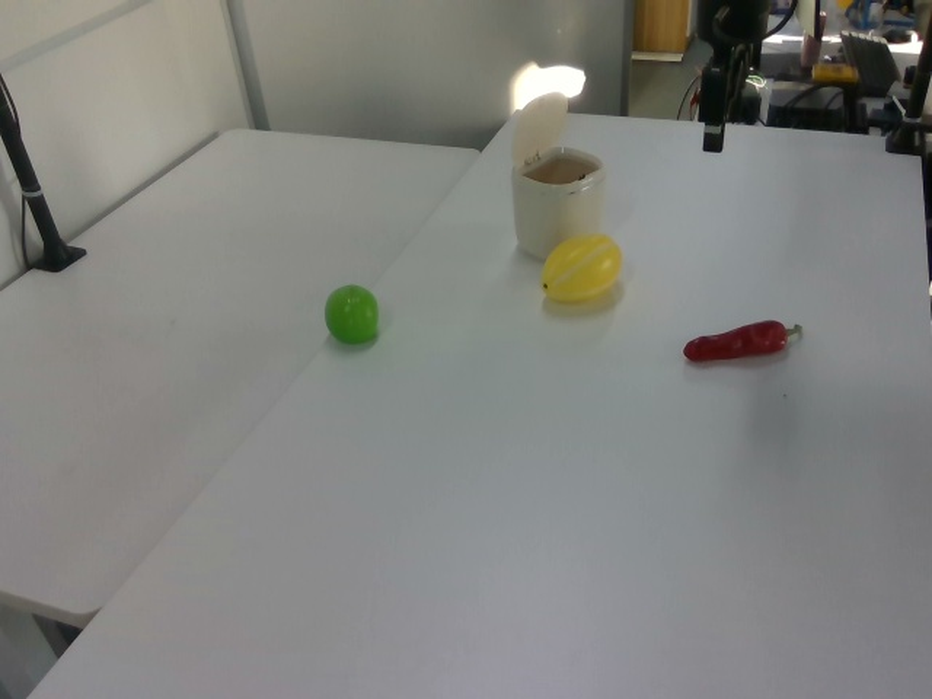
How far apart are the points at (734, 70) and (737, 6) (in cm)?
7.5
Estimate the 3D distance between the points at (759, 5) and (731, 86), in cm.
8.7
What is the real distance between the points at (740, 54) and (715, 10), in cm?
7.5
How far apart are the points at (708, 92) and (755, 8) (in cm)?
9.2
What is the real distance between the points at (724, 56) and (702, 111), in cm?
6.0
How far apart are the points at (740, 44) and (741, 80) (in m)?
0.09
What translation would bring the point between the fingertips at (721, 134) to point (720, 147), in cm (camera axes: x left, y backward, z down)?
1.3, 3.8, 2.4
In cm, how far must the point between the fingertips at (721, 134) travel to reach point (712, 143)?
5.2
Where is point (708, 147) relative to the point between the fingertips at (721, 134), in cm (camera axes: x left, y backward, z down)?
2.6, 3.9, 2.4
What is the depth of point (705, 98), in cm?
94.7
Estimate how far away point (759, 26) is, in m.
0.93
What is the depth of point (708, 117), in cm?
95.9
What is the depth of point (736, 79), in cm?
96.2
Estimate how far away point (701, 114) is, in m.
0.96
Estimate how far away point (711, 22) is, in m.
0.93
